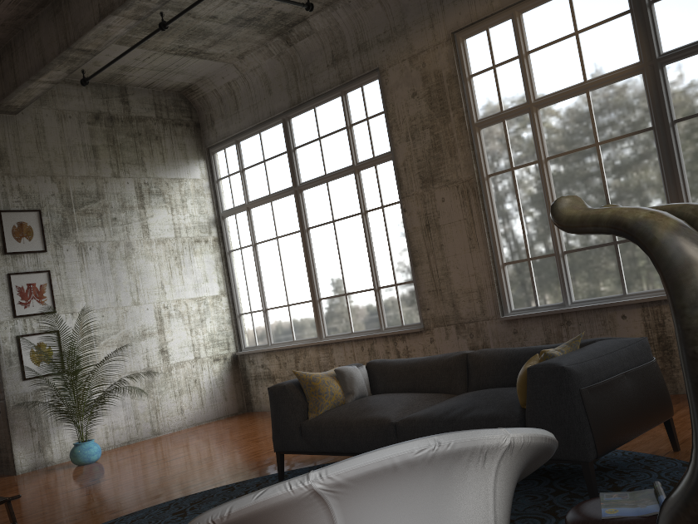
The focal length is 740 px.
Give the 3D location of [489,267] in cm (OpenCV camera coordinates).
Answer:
(163, 6, 856)

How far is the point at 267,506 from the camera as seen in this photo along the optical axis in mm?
1660

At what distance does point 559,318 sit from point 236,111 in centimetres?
610

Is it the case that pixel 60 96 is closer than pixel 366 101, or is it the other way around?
pixel 366 101

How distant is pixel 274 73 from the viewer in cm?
1081

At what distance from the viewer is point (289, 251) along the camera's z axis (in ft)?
36.0

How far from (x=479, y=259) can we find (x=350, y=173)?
7.75 ft

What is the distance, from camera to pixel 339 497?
5.39ft

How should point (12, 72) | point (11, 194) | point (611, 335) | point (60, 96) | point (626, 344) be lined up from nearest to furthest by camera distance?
1. point (626, 344)
2. point (611, 335)
3. point (12, 72)
4. point (11, 194)
5. point (60, 96)

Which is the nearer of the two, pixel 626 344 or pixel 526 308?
pixel 626 344

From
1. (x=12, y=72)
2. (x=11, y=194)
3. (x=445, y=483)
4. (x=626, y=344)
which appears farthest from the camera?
(x=11, y=194)

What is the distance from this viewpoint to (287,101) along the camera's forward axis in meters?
10.7

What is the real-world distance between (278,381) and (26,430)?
143 inches

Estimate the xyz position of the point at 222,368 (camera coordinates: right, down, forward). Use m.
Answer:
(-2.01, 1.68, 11.64)

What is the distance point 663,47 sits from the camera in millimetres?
7175

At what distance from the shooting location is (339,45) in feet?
32.6

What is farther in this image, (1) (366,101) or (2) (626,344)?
(1) (366,101)

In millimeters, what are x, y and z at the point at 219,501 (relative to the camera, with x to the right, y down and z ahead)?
(-1036, 1922, 5852)

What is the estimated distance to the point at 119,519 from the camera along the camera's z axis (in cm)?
582

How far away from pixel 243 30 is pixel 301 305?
12.9 feet

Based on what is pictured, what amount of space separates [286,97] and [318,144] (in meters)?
0.91

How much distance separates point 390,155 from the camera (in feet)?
31.2

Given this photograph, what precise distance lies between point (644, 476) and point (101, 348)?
7.72 metres
